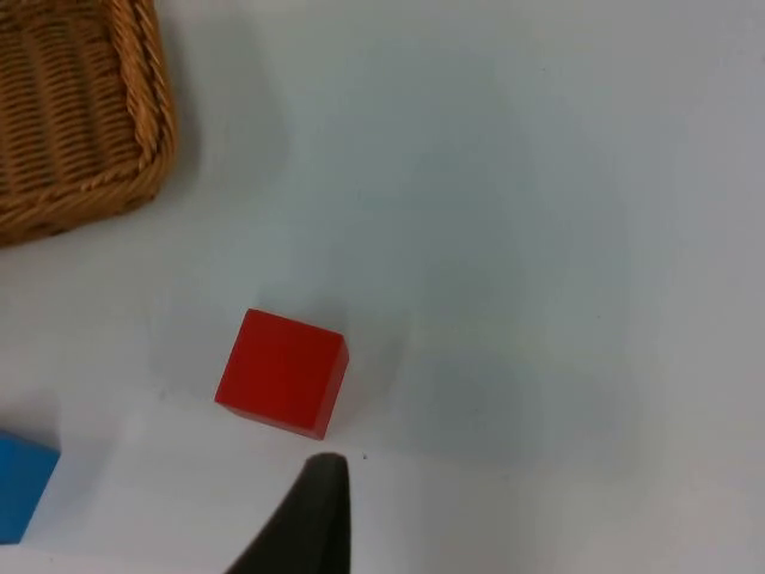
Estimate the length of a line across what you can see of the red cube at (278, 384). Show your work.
Actual span: about 5.0 cm
Edge pixels: (267, 422), (299, 322)
Span in pixels = sqrt((299 - 267)^2 + (422 - 322)^2) = 105 px
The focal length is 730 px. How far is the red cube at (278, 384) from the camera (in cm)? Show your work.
Depth = focal length * actual span / span in pixels = 730 * 5.0 / 105 = 34.8 cm
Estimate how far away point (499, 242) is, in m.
0.42
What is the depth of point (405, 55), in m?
0.46
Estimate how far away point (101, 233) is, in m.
0.42
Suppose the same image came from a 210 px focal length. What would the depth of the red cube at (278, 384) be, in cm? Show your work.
Depth = focal length * actual span / span in pixels = 210 * 5.0 / 105 = 10.0 cm
